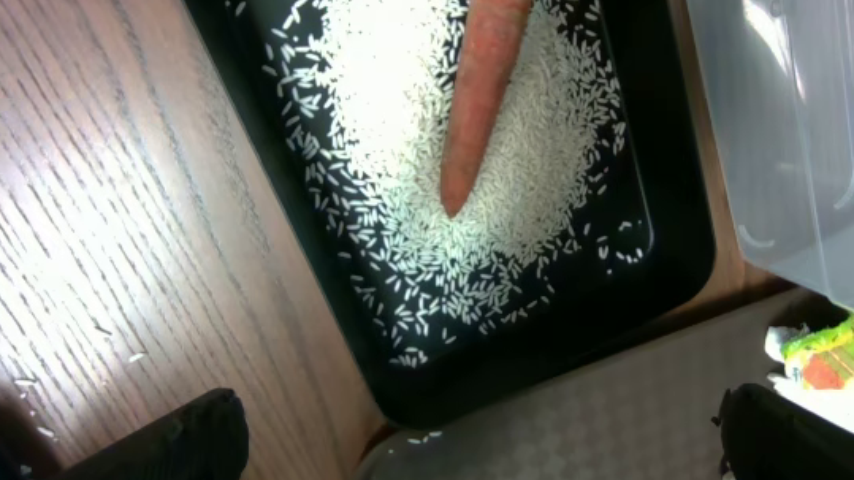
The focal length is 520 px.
Someone facing the camera is told to glance toward the black tray @ (666,247). With 12 o'clock straight ahead, should they glance nearer 3 o'clock or 9 o'clock?
=> 9 o'clock
If a hand at the photo's centre retreats from the black tray @ (666,247), does it go right or left?
=> left
